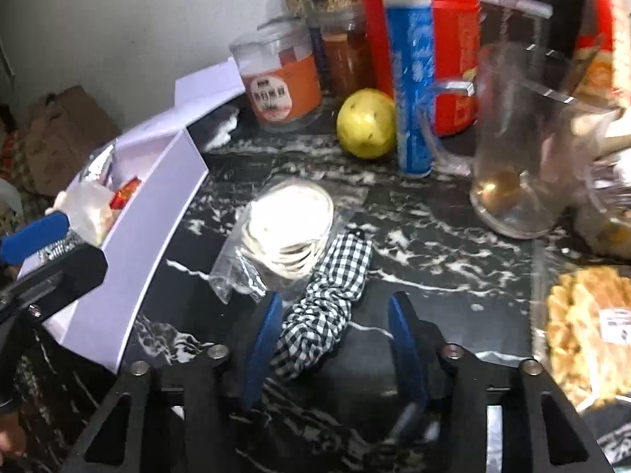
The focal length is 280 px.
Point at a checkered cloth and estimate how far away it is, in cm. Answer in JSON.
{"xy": [312, 329], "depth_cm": 12.5}
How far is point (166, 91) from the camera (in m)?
0.568
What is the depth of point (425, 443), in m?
0.102
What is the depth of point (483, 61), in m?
0.116
